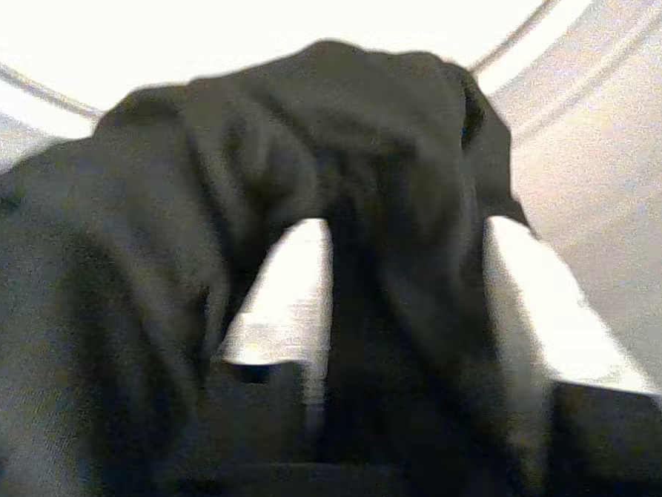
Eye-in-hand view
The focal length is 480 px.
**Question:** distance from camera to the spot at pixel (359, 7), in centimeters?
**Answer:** around 41.3 cm

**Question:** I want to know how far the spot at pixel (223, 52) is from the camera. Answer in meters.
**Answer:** around 0.429 m

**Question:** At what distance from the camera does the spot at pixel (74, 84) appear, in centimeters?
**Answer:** around 43.3 cm

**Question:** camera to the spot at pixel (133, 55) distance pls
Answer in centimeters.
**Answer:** around 43.2 cm

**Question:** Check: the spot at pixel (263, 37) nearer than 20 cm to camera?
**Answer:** nope

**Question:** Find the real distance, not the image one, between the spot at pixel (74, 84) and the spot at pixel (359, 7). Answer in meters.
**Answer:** around 0.253 m

